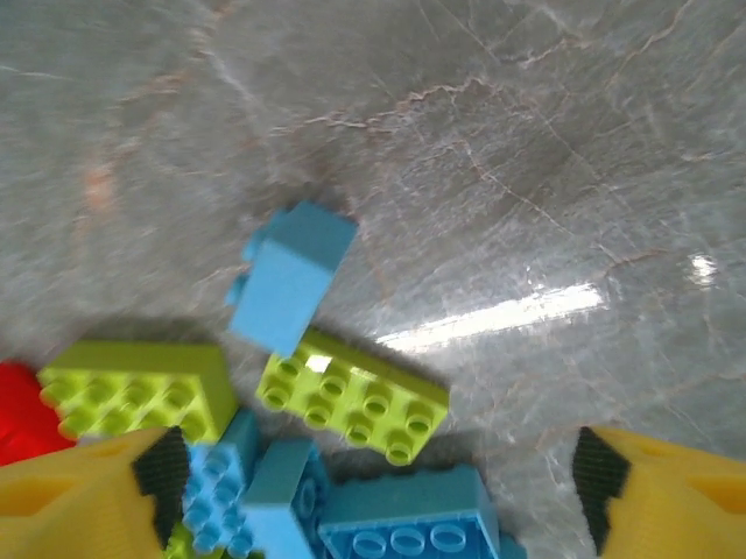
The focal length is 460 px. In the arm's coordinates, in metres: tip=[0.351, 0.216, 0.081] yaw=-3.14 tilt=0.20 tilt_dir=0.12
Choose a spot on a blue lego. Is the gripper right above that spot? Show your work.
Blue lego: pixel (289, 280)
Where the gripper would land: (417, 297)
Gap right in the picture ≈ -0.029 m
Gap up in the picture ≈ 0.020 m
Picture right, in the arm's axes = (cos(yaw), sin(yaw)) = (cos(-3.14), sin(-3.14)) = (-1.000, -0.002)
Picture up, in the arm's axes = (-sin(yaw), cos(yaw)) = (0.002, -1.000)
Move = gap right × picture right + gap up × picture up = -0.029 × (-1.000, -0.002) + 0.020 × (0.002, -1.000) = (0.029, -0.020) m
Target = tip + move = (0.351, 0.216) + (0.029, -0.020) = (0.380, 0.196) m
Distance to move = √(0.029² + (-0.020)²) = 0.035 m
Lined up (within 0.02 m)? 0.035 ≥ 0.02, so no
